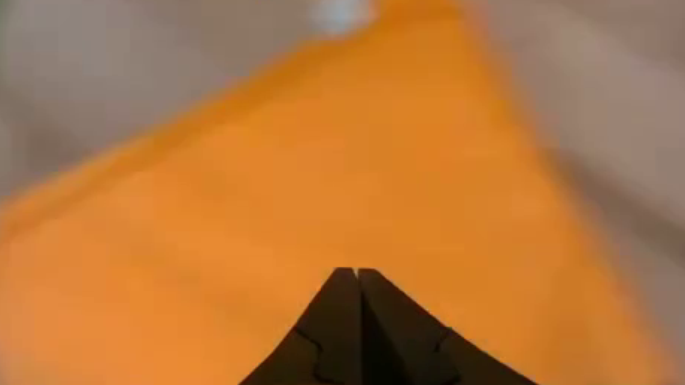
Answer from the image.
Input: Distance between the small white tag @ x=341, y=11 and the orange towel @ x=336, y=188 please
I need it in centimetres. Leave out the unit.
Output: 8.0
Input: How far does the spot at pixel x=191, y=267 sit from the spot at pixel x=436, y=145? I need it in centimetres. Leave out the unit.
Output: 12.7
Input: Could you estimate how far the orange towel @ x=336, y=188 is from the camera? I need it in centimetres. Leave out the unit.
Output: 21.5
